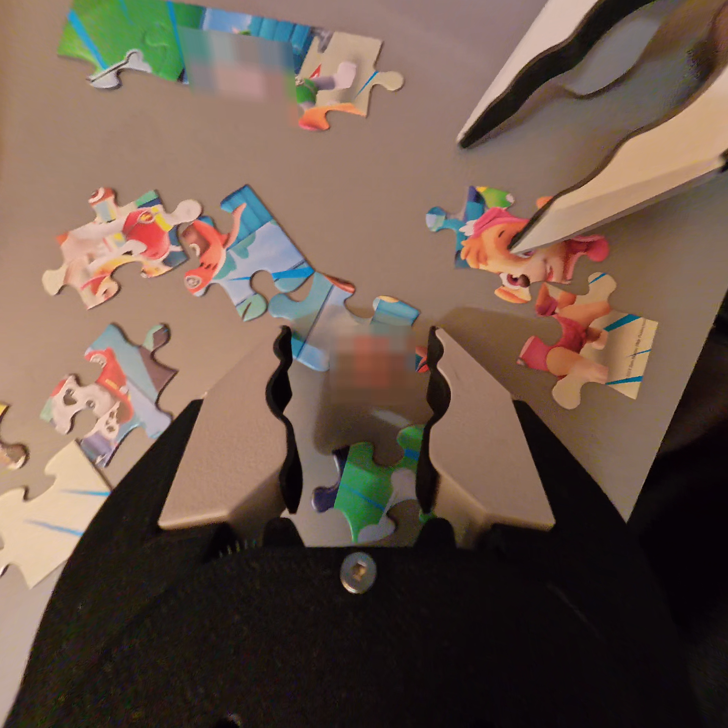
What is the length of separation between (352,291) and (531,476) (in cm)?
11.5

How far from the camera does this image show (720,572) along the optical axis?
6.01 inches

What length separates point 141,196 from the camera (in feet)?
0.53

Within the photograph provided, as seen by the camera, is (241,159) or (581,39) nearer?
(581,39)

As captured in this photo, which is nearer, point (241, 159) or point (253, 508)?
point (253, 508)

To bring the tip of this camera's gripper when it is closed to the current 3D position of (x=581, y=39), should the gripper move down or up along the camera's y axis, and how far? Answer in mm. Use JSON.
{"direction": "up", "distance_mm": 104}

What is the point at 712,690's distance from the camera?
0.13 meters

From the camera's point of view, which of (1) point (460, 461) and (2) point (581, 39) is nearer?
(1) point (460, 461)

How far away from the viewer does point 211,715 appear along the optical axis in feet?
0.12

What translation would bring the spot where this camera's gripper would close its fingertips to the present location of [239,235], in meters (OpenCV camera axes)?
(-0.065, -0.052, 0.006)

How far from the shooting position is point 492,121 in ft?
0.46

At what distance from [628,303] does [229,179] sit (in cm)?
21.3

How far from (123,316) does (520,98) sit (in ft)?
0.70

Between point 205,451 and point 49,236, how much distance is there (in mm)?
177

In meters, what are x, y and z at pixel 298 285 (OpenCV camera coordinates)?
(-0.034, -0.040, 0.156)

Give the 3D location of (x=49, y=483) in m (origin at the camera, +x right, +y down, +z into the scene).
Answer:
(-0.156, 0.059, 0.151)

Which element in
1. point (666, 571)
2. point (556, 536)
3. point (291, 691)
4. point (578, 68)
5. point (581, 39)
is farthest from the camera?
point (666, 571)

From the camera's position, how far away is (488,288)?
15.4cm

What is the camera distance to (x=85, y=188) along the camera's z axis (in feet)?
0.53

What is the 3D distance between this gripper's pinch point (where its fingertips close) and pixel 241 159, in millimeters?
115

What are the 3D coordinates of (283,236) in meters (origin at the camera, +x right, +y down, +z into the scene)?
(-0.042, -0.066, 0.158)

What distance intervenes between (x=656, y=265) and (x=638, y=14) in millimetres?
100

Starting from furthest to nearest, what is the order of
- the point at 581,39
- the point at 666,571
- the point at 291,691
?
the point at 666,571
the point at 581,39
the point at 291,691

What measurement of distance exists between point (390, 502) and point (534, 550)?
3.83 inches

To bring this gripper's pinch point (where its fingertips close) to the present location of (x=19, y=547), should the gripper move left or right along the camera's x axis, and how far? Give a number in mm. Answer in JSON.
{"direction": "left", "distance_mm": 168}

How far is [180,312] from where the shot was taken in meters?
0.16

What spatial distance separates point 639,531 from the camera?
17.6 cm
